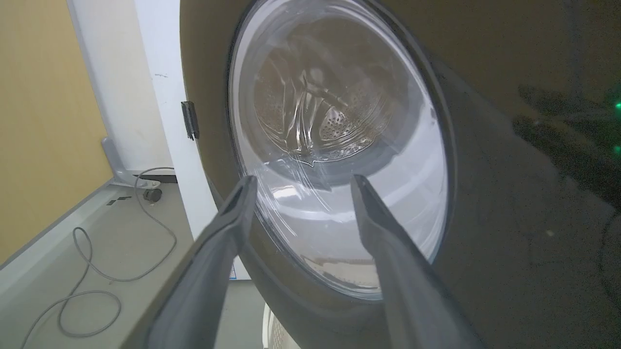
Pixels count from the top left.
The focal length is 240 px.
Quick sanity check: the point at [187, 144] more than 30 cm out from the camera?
Yes.
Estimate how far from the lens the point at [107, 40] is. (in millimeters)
About 790 mm.
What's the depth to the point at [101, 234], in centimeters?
About 80.1 cm.
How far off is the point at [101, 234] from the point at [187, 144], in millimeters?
About 679 mm.
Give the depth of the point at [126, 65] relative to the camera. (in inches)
About 32.9 in.
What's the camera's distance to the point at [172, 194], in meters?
About 1.014 m.
